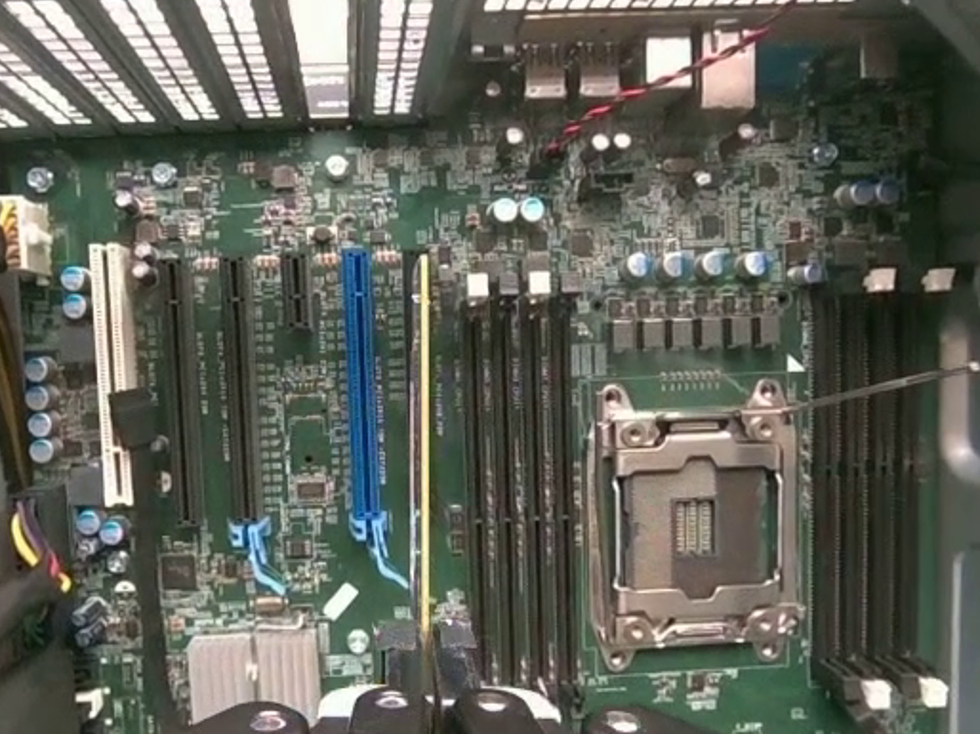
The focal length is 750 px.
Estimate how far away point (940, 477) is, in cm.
27.1
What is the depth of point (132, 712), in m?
0.267
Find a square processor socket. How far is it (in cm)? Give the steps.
Pixel: (693, 523)
Opposite edges: (688, 411), (697, 646)
Size in pixels = sqrt((697 - 688)^2 + (646 - 411)^2) = 235 px
True size: about 8.4 cm
Depth = focal length * true size / size in pixels = 750 * 8.4 / 235 = 26.8 cm
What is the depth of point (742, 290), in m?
0.265
